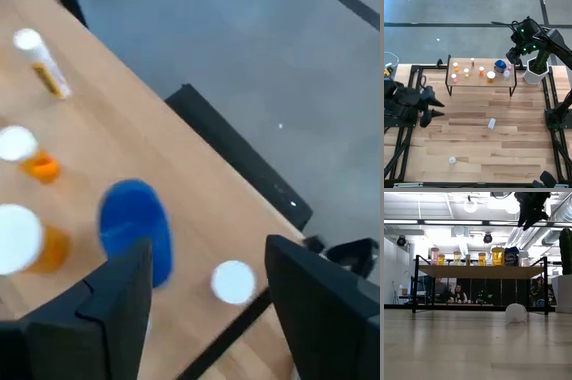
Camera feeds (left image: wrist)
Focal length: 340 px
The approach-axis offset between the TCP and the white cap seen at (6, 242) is 93 mm.
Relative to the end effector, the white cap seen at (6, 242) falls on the left.
